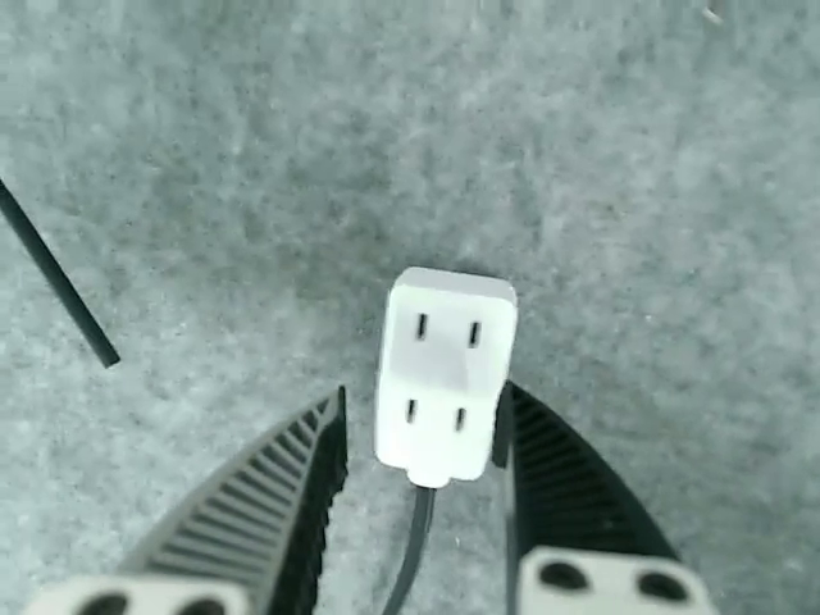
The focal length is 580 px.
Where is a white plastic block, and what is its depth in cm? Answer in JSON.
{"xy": [449, 336], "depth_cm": 13.3}
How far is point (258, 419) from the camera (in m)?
0.172
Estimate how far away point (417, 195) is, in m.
0.141
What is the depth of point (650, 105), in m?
0.126
